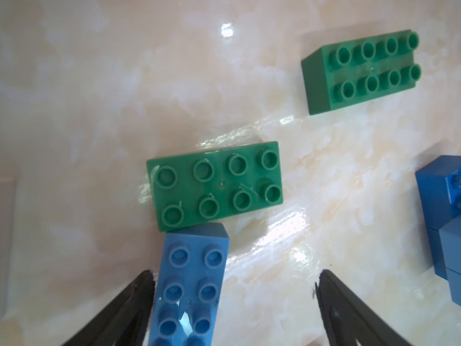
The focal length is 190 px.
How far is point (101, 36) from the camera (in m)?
0.091
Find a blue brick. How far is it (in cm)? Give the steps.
Pixel: (196, 245)
Endpoints: (158, 280), (220, 291)
Span in the image = sqrt((220 - 158)^2 + (291 - 280)^2) = 63 px
Physical span: about 2.7 cm
Distance from the camera = focal length * physical span / span in the image = 190 * 2.7 / 63 = 8.1 cm
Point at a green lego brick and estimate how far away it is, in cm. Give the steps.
Pixel: (355, 71)
Endpoints: (304, 82), (413, 61)
Span in the image = sqrt((413 - 304)^2 + (82 - 61)^2) = 111 px
Physical span: about 6.6 cm
Distance from the camera = focal length * physical span / span in the image = 190 * 6.6 / 111 = 11.3 cm
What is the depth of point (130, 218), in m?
0.102
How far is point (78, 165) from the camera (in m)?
0.094
